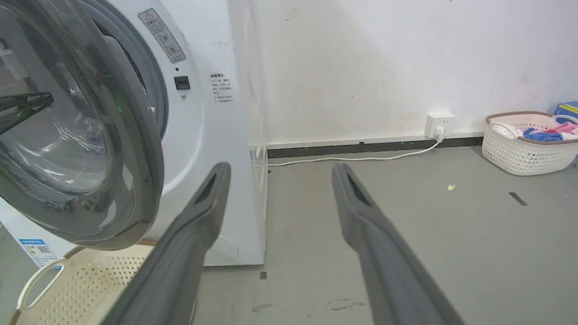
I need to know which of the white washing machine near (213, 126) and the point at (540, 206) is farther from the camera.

The point at (540, 206).

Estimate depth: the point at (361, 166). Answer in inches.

Around 40.8 in.

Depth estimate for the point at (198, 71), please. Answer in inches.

Around 15.1 in.

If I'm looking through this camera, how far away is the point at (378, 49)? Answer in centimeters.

Around 90.2 cm.

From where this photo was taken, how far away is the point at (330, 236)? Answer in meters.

Around 0.754 m.

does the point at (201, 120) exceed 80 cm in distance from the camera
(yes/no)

No.

